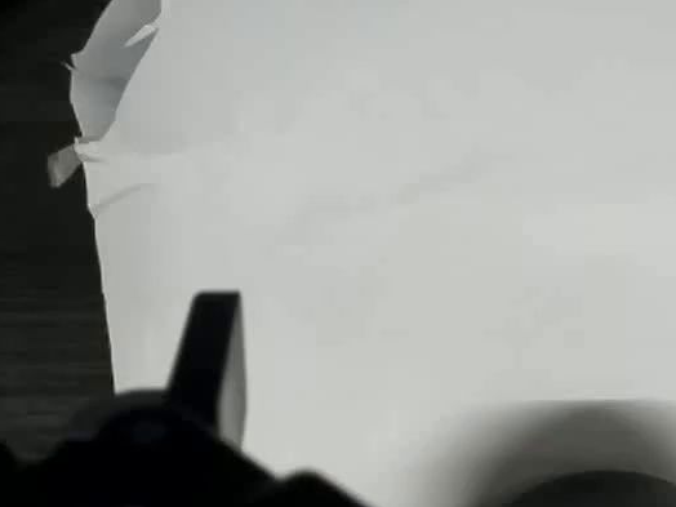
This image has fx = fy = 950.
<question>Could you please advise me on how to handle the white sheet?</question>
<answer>Lift it gently and avoid pulling at the torn edge, as it could rip further.</answer>
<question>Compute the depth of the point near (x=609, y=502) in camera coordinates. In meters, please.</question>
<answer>0.479</answer>
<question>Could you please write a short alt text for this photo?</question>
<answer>A dark gripper finger is held over a pale sheet with a torn edge on a dark surface.</answer>
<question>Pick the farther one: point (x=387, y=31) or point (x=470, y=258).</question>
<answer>point (x=470, y=258)</answer>
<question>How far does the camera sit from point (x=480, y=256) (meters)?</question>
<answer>0.474</answer>
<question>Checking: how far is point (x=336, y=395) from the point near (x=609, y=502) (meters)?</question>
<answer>0.152</answer>
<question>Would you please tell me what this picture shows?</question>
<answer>It shows a large, pale, paper-like sheet with a ragged left edge lying on a dark surface, with a dark gripper at the lower left and a blurry, dark rounded shape at the lower right.</answer>
